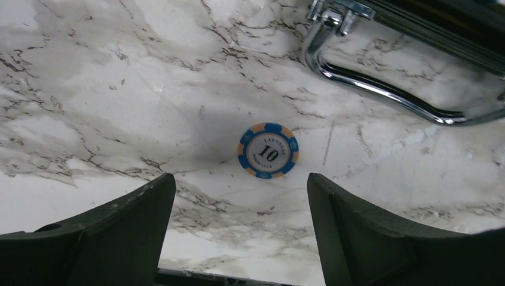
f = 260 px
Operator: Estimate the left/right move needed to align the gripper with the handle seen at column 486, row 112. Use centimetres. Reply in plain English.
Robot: The side-to-side move that centers the gripper on the handle seen at column 486, row 112 is 13.0 cm right.
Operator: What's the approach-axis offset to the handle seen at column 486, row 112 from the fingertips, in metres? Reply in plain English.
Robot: Moving straight along its axis, the tool tip reaches the level of the handle seen at column 486, row 112 after 0.018 m.
